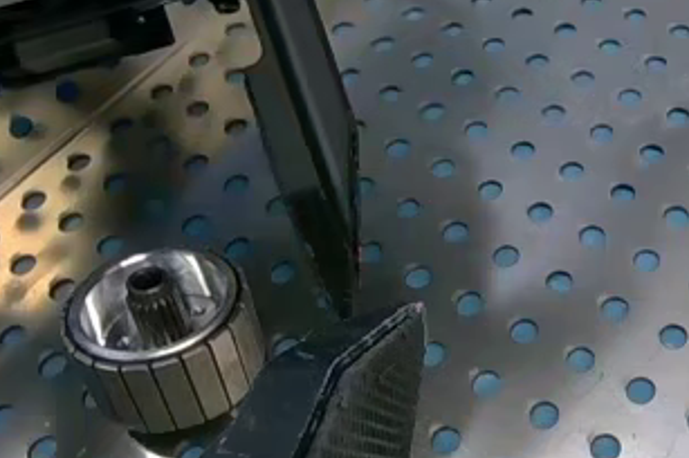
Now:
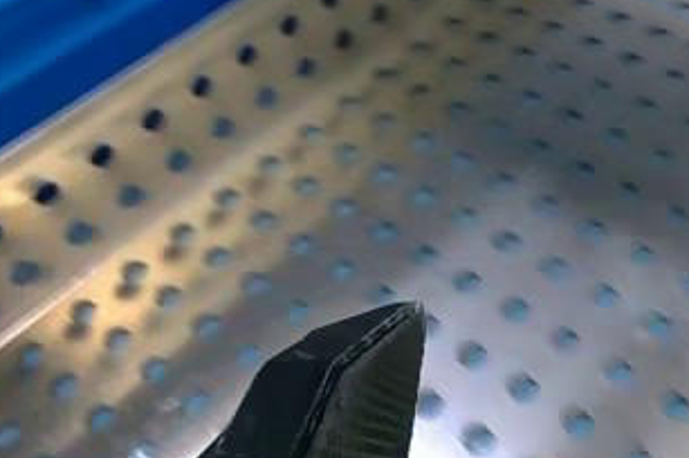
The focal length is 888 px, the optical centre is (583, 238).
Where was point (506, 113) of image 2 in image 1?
out of view
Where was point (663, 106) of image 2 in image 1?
out of view
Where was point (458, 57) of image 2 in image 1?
out of view
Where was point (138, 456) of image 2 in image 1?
hidden
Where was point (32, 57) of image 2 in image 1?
out of view
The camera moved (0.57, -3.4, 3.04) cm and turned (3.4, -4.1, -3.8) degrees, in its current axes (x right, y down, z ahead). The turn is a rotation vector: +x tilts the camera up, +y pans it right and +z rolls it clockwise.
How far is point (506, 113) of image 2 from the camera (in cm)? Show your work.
Match in image 1: out of view, so can't triangulate
Depth ~ 26.2 cm
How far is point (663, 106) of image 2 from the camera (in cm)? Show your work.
Match in image 1: out of view, so can't triangulate
Depth ~ 26.1 cm
